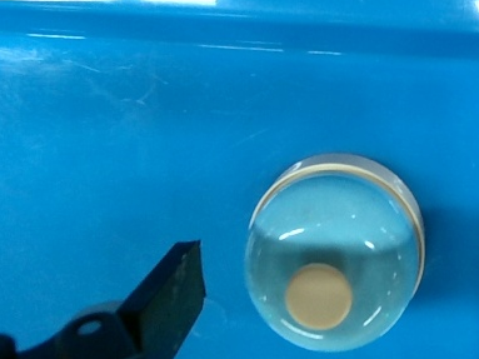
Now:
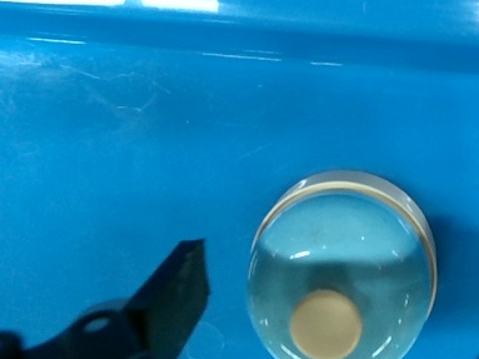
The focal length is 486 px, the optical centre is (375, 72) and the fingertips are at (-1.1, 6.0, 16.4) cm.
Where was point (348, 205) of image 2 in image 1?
[339, 186]
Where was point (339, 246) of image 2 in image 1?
[331, 223]
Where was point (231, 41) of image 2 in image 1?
[227, 33]
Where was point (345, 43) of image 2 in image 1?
[334, 32]
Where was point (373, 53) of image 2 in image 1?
[361, 41]
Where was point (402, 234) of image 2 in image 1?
[390, 212]
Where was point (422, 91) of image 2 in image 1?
[409, 77]
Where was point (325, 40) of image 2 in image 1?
[315, 30]
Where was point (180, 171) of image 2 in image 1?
[180, 159]
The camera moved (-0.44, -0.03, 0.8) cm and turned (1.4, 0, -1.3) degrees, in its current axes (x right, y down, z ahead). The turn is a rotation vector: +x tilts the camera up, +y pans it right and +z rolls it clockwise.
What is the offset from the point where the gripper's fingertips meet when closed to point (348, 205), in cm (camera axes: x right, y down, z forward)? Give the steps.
Match in image 1: (339, 186)
Lens distortion: small
With the camera's turn undone = (339, 186) rotated by (-1.4, 0, 1.3) degrees = (336, 198)
Shift in x = 336 - 348 = -12 px
Pixels from centre = 336 - 375 = -39 px
Depth = (focal length * move right - pixels from centre * move ahead) / shift = (486 * (-0.44) - (-39) * 0.8) / (-12) = (-213.84 - (-31.2)) / (-12) = -182.64 / (-12) = 15.2 cm
Right of the camera = (x - centre x) * depth / focal length = (348 - 375) * 15.2 / 486 = -0.8 cm
Down from the camera = (y - centre y) * depth / focal length = (205 - 72) * 15.2 / 486 = 4.2 cm
From the fingertips = (right, down, depth) - fingertips = (-0.8, 4.2, 15.2) - (-1.1, 6.0, 16.4) = (0.3, -1.8, -1.2) cm
Is that point where the fingertips would close? no
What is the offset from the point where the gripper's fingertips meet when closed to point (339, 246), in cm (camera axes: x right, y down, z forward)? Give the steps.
Match in image 1: (331, 223)
Lens distortion: small
With the camera's turn undone = (331, 223) rotated by (-1.4, 0, 1.3) degrees = (327, 235)
Shift in x = 327 - 339 = -12 px
Pixels from centre = 327 - 375 = -48 px
Depth = (focal length * move right - pixels from centre * move ahead) / shift = (486 * (-0.44) - (-48) * 0.8) / (-12) = (-213.84 - (-38.4)) / (-12) = -175.44 / (-12) = 14.6 cm
Right of the camera = (x - centre x) * depth / focal length = (339 - 375) * 14.6 / 486 = -1.1 cm
Down from the camera = (y - centre y) * depth / focal length = (246 - 72) * 14.6 / 486 = 5.2 cm
From the fingertips = (right, down, depth) - fingertips = (-1.1, 5.2, 14.6) - (-1.1, 6.0, 16.4) = (0.0, -0.8, -1.8) cm
Is that point where the fingertips would close? yes
